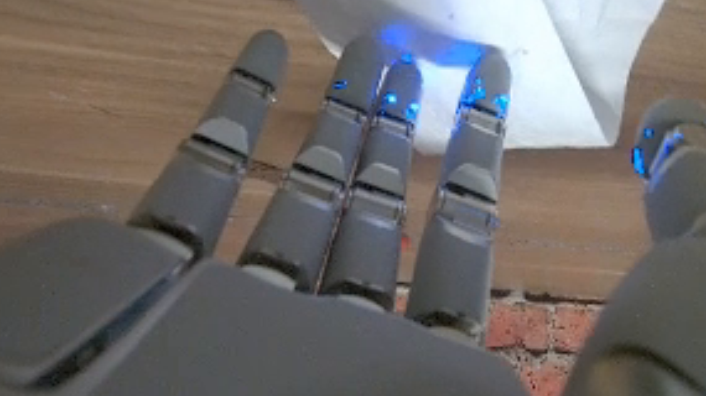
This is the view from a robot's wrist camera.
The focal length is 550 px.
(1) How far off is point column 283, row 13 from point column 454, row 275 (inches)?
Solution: 5.2
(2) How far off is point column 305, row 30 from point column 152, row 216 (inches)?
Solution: 5.3
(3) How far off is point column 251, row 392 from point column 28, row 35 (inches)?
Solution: 9.0
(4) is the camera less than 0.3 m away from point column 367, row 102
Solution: yes
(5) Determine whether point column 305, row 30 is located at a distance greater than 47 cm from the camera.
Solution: no
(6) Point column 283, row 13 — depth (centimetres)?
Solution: 20.9
